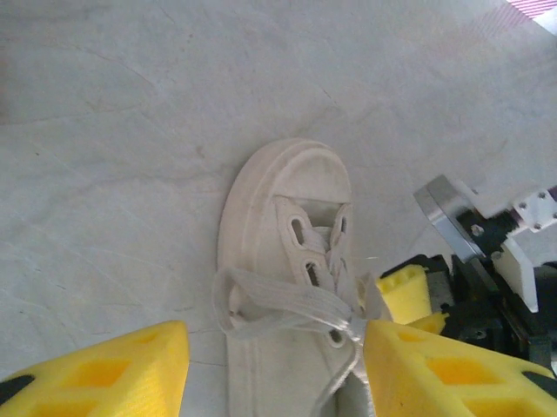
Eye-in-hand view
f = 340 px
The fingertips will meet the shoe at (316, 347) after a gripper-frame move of 1.1 inches right, 4.1 inches down and 3.5 inches forward.
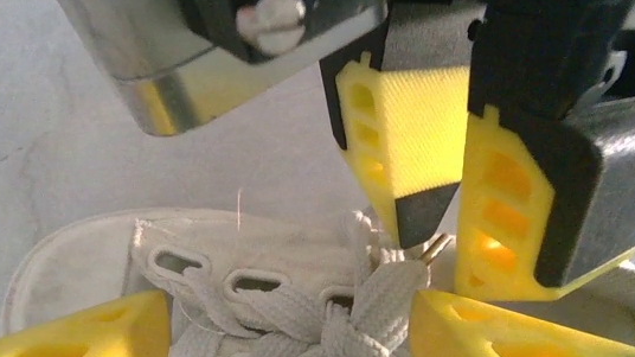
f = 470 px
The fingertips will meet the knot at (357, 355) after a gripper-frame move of 0.7 inches right, 0.9 inches down and 0.4 inches forward.
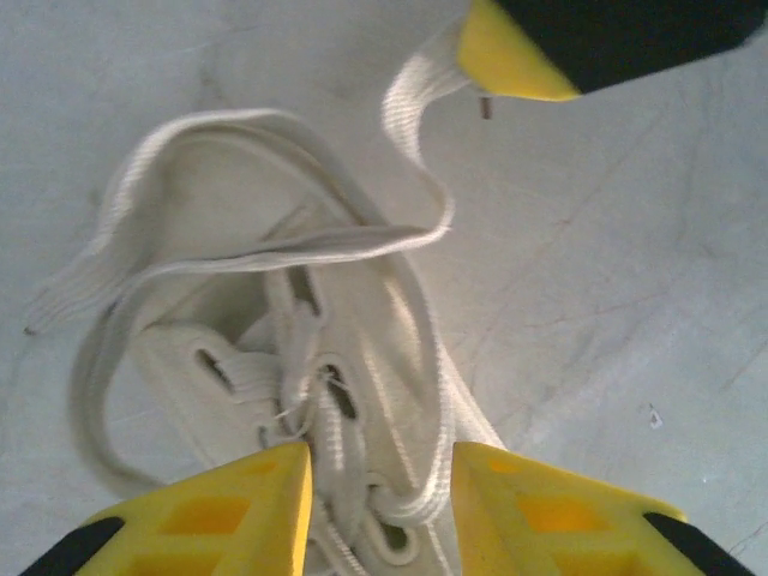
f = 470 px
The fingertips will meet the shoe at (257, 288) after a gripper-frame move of 1.4 inches left, 0.5 inches up and 2.2 inches forward.
